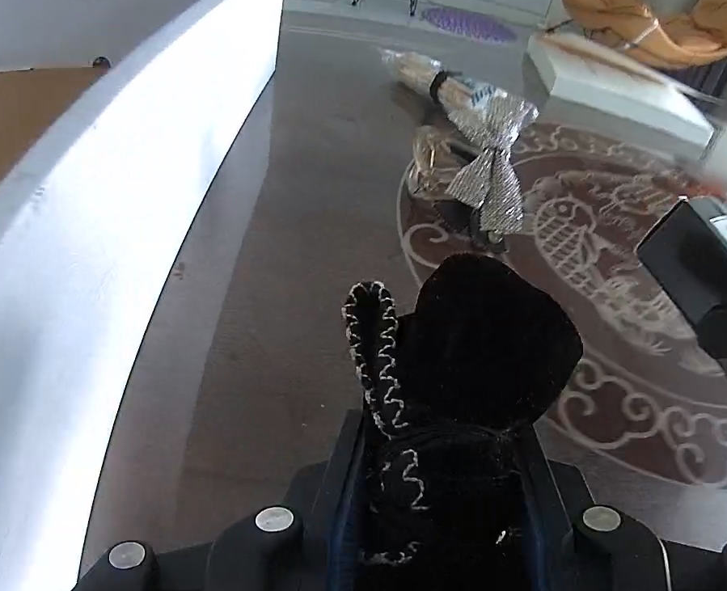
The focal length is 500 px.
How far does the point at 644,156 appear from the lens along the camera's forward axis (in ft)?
1.317

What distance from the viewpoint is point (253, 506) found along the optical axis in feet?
0.539

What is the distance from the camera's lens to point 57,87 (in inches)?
13.51

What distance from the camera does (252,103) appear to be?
13.36 inches

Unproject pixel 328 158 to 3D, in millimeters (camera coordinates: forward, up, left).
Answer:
(313, 88, 24)

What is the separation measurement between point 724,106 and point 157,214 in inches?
109.07

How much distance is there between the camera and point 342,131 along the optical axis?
33.9cm

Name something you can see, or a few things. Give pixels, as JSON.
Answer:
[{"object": "soft black pouch", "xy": [457, 434]}, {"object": "glass tabletop", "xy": [315, 159]}, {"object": "tall white box", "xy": [40, 240]}]

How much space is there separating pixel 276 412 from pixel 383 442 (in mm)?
96

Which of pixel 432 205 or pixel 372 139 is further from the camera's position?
pixel 372 139

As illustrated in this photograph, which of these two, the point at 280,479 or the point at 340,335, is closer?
the point at 280,479

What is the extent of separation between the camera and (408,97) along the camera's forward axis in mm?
390

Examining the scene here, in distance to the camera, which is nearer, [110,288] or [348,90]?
[110,288]

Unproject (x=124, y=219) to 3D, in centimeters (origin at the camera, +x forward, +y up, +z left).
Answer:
(17.0, 2.8, 9.0)

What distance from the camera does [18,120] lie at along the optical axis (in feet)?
1.012

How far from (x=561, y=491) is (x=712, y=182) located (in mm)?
468

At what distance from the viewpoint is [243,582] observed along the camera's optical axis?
0.064 meters

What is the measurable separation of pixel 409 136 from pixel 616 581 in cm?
32.9
